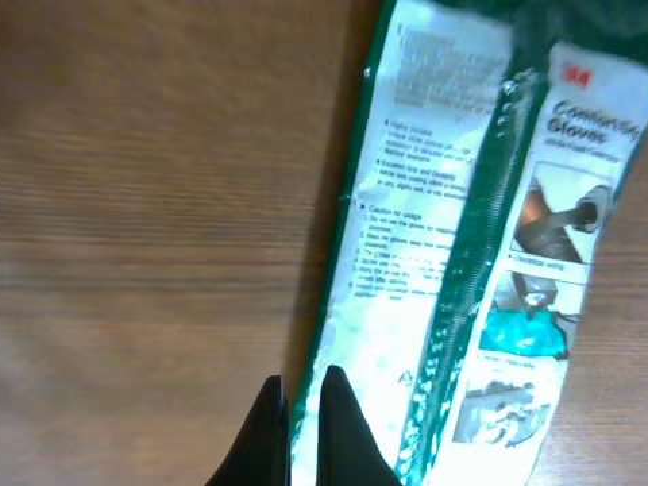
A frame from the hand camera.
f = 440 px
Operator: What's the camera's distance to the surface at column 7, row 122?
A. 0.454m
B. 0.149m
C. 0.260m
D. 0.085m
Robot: B. 0.149m
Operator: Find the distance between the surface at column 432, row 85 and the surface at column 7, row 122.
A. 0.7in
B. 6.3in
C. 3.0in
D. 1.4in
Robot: B. 6.3in
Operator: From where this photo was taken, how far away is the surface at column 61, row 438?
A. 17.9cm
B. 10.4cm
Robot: A. 17.9cm
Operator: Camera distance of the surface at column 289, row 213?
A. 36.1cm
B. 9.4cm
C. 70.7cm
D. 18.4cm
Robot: D. 18.4cm
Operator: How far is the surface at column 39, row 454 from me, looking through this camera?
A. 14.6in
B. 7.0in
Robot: B. 7.0in
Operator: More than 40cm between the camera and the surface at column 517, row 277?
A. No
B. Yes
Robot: A. No
